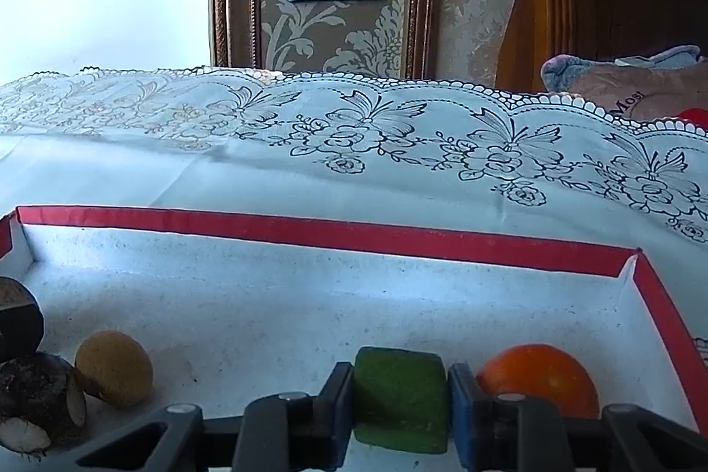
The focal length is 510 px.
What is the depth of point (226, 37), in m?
0.722
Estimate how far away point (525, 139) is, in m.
0.409
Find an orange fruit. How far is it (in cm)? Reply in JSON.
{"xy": [539, 376], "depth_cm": 15.2}
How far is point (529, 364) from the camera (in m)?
0.156
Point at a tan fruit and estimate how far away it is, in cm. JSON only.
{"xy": [114, 367], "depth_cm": 15.3}
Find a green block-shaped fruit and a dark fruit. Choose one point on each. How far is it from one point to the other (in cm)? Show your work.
Green block-shaped fruit: pixel (398, 398), depth ≈ 12.4 cm
Dark fruit: pixel (37, 394), depth ≈ 13.5 cm
Difference across the image ≈ 12.3 cm
Depth difference = 13.5 − 12.4 = 1.1 cm
Total distance = √(difference across the image² + depth difference²) = √(12.3² + 1.1²) = 12.3 cm
